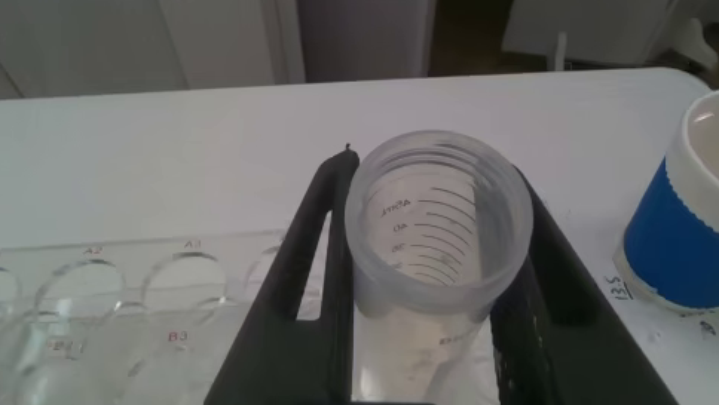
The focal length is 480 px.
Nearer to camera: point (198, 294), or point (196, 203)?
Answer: point (198, 294)
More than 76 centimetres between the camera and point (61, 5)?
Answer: yes
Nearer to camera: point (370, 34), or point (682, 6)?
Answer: point (370, 34)
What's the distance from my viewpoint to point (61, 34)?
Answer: 107 centimetres
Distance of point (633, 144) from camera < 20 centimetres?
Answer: no
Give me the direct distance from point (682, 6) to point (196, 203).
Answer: 145 centimetres
